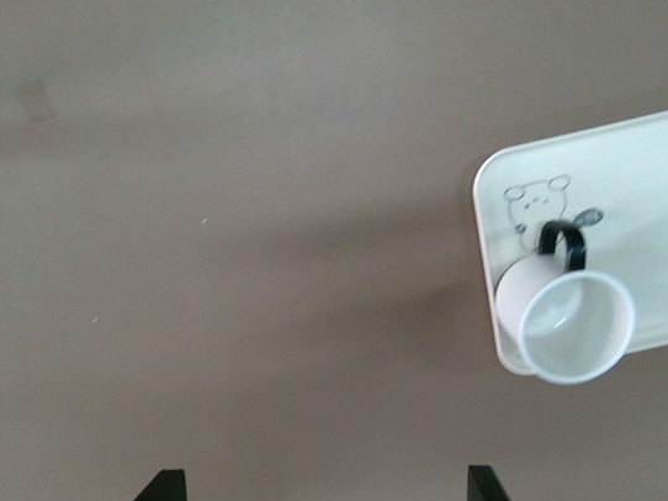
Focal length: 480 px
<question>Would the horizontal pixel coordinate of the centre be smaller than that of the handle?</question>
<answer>Yes</answer>
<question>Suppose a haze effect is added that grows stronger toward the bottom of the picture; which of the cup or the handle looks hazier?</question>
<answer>The cup</answer>
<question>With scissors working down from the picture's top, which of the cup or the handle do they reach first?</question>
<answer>The handle</answer>
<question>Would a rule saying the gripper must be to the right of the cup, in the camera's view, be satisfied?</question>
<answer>No</answer>
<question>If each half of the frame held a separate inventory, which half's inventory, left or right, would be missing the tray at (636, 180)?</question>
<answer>Left</answer>
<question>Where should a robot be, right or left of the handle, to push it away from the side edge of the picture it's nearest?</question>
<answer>Right</answer>
